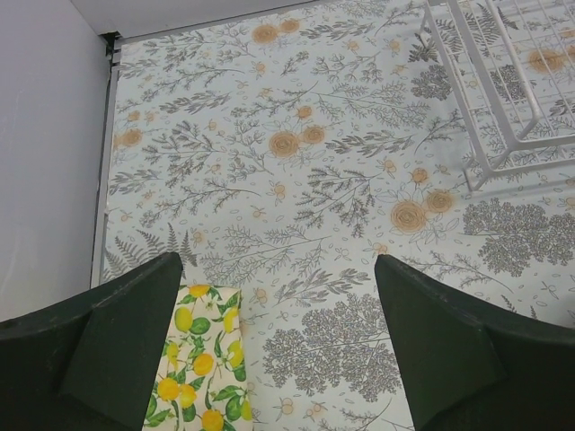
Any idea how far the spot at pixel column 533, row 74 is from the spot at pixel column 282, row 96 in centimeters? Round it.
33
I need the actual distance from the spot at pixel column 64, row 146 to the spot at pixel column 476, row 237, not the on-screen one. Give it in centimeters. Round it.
52
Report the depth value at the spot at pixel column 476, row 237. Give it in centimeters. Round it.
39
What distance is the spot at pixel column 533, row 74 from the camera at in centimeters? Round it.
45
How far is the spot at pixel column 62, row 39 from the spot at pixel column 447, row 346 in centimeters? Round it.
61
